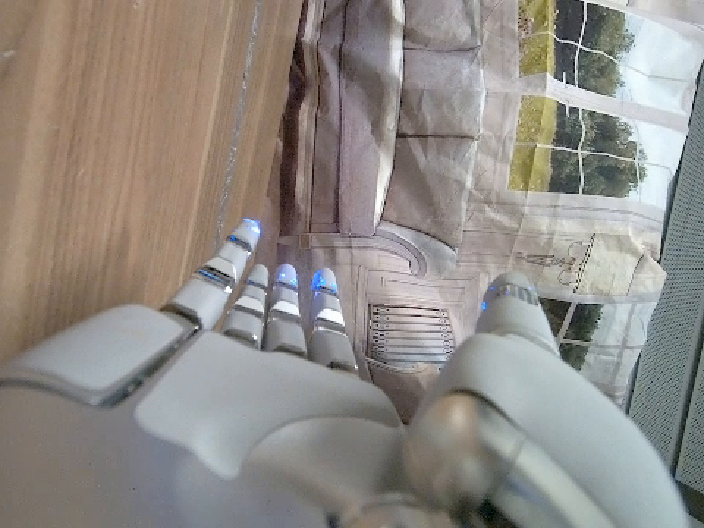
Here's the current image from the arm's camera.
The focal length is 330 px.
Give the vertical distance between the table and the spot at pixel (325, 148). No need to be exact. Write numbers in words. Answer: Ten centimetres.
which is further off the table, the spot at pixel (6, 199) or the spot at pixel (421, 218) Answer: The spot at pixel (421, 218).
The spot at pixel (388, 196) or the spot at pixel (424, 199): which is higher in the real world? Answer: The spot at pixel (424, 199).
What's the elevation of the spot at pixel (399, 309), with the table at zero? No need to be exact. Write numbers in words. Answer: Twenty-eight centimetres.
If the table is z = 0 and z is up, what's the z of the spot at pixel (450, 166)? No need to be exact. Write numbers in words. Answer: Thirty-three centimetres.
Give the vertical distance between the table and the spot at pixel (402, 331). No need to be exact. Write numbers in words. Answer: Thirty centimetres.
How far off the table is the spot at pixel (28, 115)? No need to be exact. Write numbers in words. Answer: Zero centimetres.
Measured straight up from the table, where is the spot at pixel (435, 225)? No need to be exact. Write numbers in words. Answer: Thirty-three centimetres.
